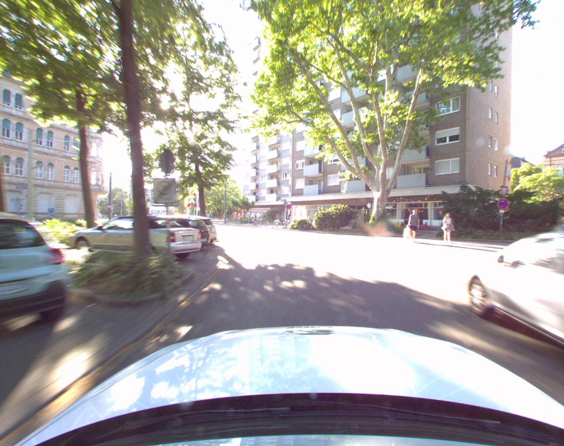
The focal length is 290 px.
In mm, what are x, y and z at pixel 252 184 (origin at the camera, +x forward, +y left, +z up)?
(62818, 6097, 8184)

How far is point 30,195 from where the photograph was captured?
1539 inches

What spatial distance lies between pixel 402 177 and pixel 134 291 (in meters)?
28.1

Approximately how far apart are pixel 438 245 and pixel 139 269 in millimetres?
13607

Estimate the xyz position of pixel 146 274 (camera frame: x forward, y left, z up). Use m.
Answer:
(5.54, 2.43, -0.91)

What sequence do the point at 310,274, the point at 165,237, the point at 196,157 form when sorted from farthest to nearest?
the point at 196,157, the point at 165,237, the point at 310,274

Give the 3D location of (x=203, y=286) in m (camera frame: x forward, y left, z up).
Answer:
(6.66, 1.70, -1.38)

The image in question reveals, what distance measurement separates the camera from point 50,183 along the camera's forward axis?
41.5 metres

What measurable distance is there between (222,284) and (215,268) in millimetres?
2055

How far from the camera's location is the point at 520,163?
6874 centimetres

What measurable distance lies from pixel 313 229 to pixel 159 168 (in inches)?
590

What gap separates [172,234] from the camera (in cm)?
896

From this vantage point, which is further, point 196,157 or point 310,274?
point 196,157

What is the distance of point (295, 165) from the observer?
4368 centimetres

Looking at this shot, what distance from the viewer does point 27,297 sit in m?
3.70

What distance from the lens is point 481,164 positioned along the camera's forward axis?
83.9 feet

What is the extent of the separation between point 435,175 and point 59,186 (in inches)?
1869

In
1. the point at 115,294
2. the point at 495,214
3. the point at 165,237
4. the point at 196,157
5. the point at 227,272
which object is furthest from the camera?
the point at 495,214

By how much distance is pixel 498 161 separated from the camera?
28.3m

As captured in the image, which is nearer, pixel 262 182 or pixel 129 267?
pixel 129 267

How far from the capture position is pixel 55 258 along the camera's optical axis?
4139mm

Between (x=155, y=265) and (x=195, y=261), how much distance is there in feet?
13.7

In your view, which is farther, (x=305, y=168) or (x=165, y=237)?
(x=305, y=168)
